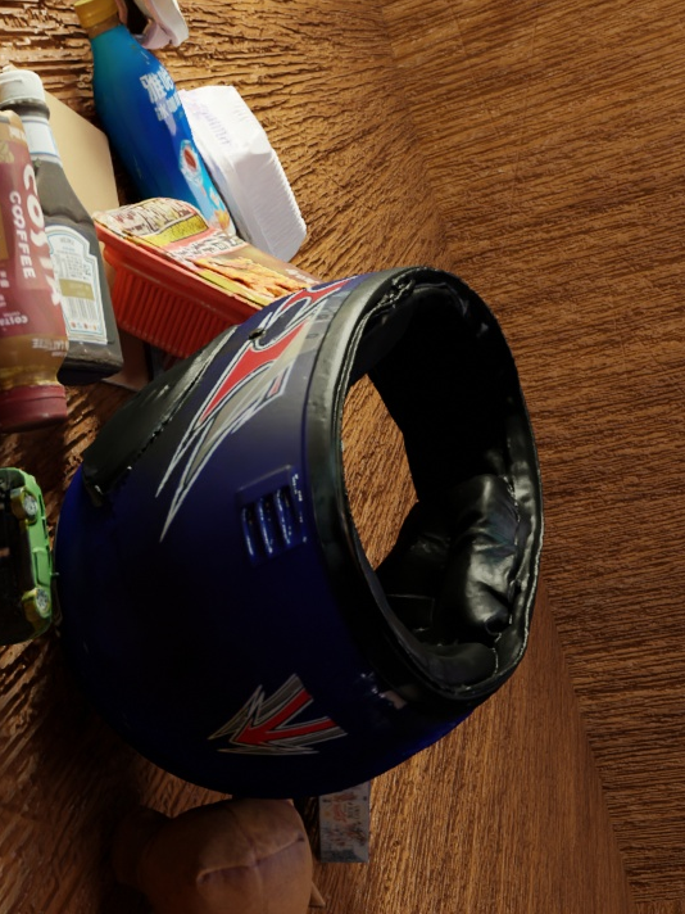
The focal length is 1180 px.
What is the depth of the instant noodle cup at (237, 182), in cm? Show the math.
Opposite edges: (204, 85), (290, 260)
True size ~ 17.3 cm
Size in pixels = sqrt((290 - 204)**2 + (260 - 85)**2) = 195 px
Depth = focal length * true size / size in pixels = 1180 * 17.3 / 195 = 104.7 cm
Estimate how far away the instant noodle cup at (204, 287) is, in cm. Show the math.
Opposite edges: (93, 215), (317, 281)
True size ~ 16.7 cm
Size in pixels = sqrt((317 - 93)**2 + (281 - 215)**2) = 234 px
Depth = focal length * true size / size in pixels = 1180 * 16.7 / 234 = 84.2 cm
